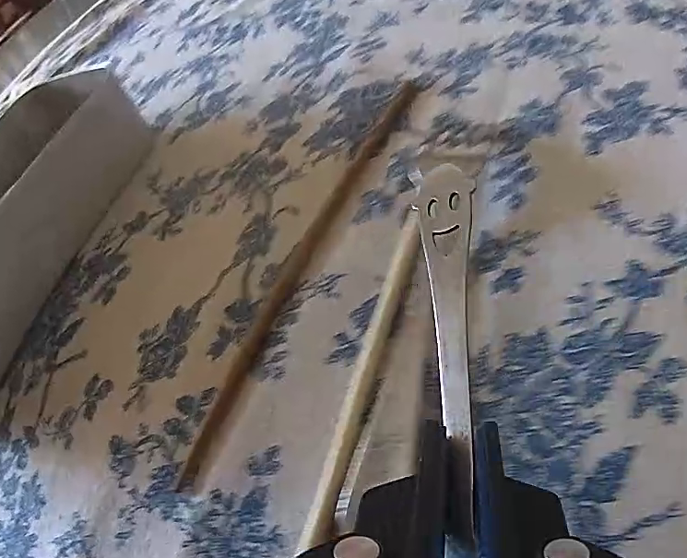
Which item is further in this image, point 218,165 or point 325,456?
point 218,165

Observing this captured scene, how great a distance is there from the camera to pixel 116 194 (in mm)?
303

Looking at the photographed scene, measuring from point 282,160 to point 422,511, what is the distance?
203mm

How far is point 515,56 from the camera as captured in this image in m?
0.26

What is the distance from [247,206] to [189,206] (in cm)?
3.7

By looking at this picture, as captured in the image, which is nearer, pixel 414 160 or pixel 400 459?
pixel 400 459

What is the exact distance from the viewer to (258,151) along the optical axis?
0.909ft

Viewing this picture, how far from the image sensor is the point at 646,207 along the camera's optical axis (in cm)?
17.9

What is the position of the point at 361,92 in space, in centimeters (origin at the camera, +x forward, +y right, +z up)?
(27.9, 0.6, 9.5)

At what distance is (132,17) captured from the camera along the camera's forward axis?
548mm

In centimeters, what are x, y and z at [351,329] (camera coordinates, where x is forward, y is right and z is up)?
(19.0, 0.3, -1.7)

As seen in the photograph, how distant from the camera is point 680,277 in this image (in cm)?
15.8

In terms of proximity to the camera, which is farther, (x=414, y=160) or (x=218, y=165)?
(x=218, y=165)

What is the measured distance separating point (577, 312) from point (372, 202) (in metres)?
0.10

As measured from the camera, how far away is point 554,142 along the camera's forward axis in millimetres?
213

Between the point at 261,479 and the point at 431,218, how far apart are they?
0.09 meters

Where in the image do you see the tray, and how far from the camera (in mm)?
(29, 224), 253 mm

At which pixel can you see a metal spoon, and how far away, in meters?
(449, 270), 0.145 meters

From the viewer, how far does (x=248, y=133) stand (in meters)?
0.29
